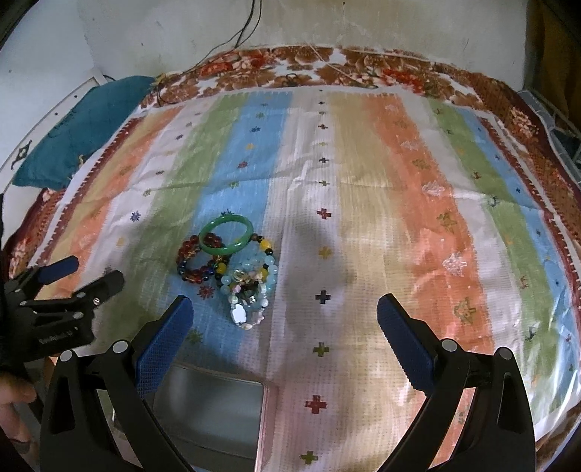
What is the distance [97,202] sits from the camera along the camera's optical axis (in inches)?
15.10

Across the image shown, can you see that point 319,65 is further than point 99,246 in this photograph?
Yes

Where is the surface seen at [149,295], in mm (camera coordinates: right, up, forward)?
(-186, -79, 257)

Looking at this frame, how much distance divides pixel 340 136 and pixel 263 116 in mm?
193

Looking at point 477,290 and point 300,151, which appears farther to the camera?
point 300,151

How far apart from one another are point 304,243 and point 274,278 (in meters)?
0.059

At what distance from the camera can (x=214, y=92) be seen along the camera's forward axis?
0.610 meters

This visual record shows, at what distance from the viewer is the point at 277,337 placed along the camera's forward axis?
226 mm

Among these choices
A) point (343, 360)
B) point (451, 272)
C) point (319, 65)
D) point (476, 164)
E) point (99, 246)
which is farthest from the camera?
point (319, 65)

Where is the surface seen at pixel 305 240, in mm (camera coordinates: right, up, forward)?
(19, -5, 286)

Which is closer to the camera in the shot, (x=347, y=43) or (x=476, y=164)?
(x=476, y=164)

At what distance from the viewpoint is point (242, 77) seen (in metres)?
0.640

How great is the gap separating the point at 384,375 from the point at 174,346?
199 mm

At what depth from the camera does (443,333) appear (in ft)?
0.668

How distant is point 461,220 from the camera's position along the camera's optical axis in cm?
28.4

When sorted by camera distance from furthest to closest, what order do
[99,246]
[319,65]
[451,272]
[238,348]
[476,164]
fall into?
[319,65]
[476,164]
[99,246]
[451,272]
[238,348]

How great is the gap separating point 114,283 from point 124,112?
2.767 ft

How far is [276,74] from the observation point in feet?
2.044

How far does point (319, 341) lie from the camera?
216 mm

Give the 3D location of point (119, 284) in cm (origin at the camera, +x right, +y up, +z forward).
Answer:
(-13.5, -3.9, 14.2)

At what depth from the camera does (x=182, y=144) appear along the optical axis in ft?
1.475

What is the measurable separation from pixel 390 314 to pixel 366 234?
19.5 cm

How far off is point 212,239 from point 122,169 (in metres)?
0.378
